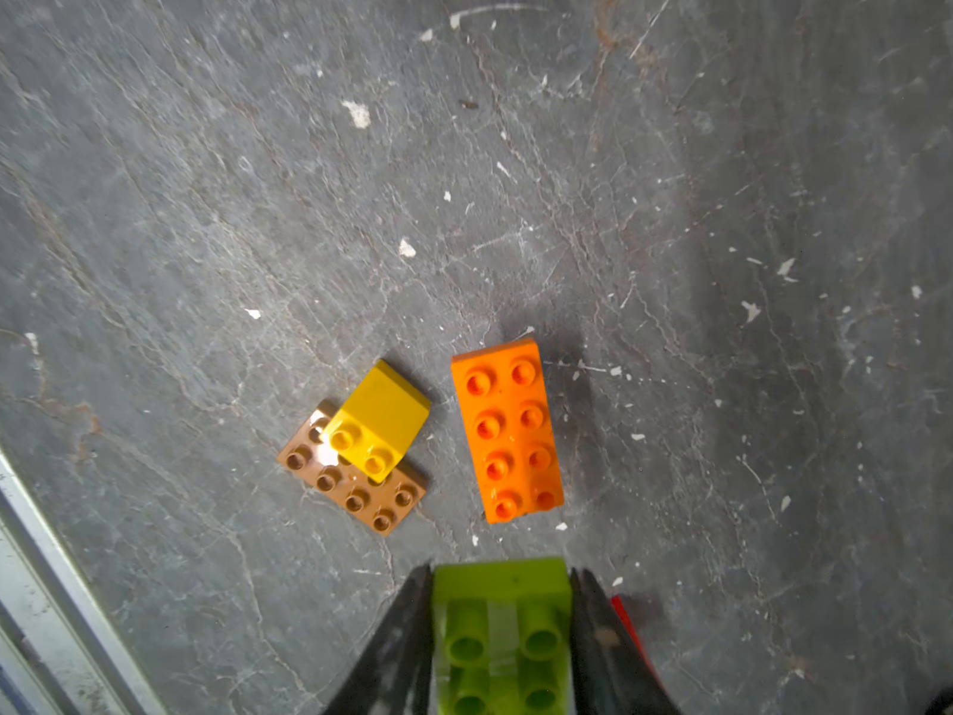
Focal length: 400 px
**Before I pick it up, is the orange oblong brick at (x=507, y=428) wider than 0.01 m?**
yep

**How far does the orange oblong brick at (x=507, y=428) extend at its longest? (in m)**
0.061

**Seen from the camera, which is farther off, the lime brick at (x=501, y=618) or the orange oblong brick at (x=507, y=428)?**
orange oblong brick

